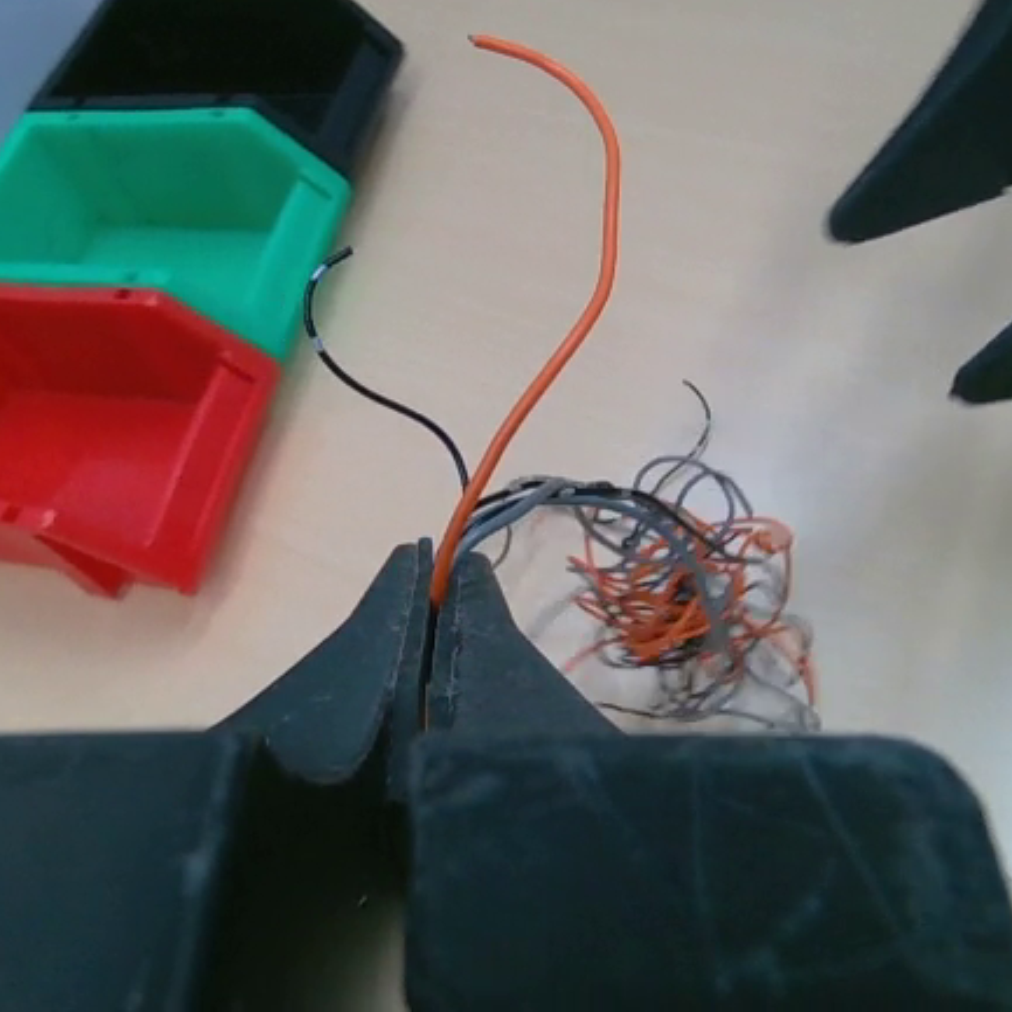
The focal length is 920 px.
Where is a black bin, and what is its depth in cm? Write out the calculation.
Pixel: (281, 47)
Edge pixels: (89, 22), (386, 86)
Size in the image = sqrt((386 - 89)^2 + (86 - 22)^2) = 304 px
True size: about 18.1 cm
Distance = focal length * true size / size in the image = 920 * 18.1 / 304 = 54.8 cm
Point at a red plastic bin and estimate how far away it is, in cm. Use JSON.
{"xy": [68, 428], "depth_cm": 47.2}
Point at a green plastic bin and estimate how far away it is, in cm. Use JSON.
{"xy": [204, 206], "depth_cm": 52.0}
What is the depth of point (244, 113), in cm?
46.2
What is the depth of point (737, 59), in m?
0.536
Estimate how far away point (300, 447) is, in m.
0.444
